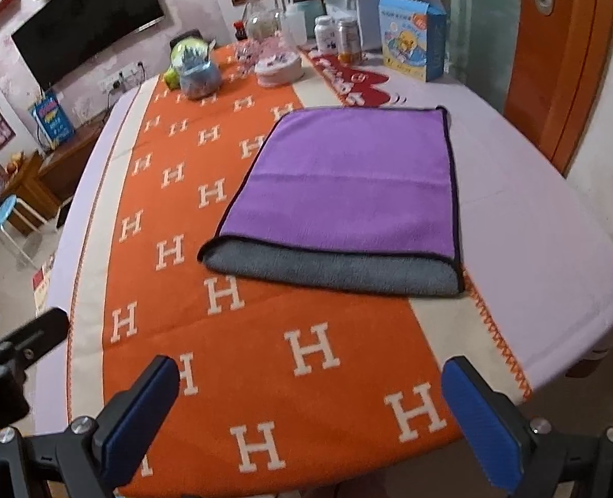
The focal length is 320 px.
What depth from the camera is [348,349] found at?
0.948 ft

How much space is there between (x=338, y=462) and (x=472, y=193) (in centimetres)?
35.1

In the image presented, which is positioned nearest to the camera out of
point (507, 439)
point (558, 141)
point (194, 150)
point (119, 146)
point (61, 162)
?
point (507, 439)

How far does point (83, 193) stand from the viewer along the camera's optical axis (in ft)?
1.87

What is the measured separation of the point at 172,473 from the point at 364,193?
395mm

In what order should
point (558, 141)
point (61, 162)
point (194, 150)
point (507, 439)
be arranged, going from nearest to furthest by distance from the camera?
point (507, 439), point (558, 141), point (194, 150), point (61, 162)

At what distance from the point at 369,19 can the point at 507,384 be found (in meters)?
0.75

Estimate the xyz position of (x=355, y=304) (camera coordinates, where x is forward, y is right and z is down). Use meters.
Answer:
(0.315, 0.050, 0.057)

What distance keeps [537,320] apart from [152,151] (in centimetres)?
70.8

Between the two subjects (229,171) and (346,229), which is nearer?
(346,229)

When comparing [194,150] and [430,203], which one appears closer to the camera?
[430,203]

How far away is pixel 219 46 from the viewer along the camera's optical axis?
1886mm

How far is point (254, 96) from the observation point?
615 mm

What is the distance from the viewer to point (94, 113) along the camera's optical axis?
1.94 m

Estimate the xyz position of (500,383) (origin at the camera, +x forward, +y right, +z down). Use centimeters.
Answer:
(23.7, 18.5, 12.5)

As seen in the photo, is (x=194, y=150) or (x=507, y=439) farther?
(x=194, y=150)

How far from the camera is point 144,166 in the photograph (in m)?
0.55

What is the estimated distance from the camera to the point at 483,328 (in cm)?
27.1

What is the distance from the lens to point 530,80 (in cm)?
36.9

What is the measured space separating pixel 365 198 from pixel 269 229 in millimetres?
126

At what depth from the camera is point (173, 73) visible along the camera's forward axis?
0.71 meters

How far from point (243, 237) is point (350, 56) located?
522mm

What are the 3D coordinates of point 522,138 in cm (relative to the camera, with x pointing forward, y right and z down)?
(41.7, 36.4, -19.4)
